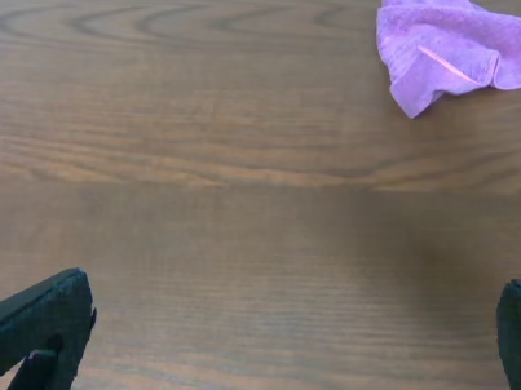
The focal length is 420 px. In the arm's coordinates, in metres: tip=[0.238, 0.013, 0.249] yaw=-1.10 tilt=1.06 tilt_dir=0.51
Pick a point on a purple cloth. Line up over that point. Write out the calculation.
Purple cloth: at (458, 48)
Going straight down, the gripper lands: below the image
Error right in the image ~ 0.171 m
Error up in the image ~ 0.352 m
Image right, in the arm's axes = (cos(yaw), sin(yaw)) = (cos(-1.10), sin(-1.10)) = (0.454, -0.891)
Image up, in the arm's axes = (-sin(yaw), cos(yaw)) = (0.891, 0.454)
Move = error right * image right + error up * image up = 0.171 * (0.454, -0.891) + 0.352 * (0.891, 0.454) = (0.391, 0.007) m
Goal = tip + move = (0.238, 0.013) + (0.391, 0.007) = (0.629, 0.020) m
Distance to move = sqrt(0.391**2 + 0.007**2) = 0.391 m
Lined up before the move (within 0.02 m)? 0.391 >= 0.02, so no
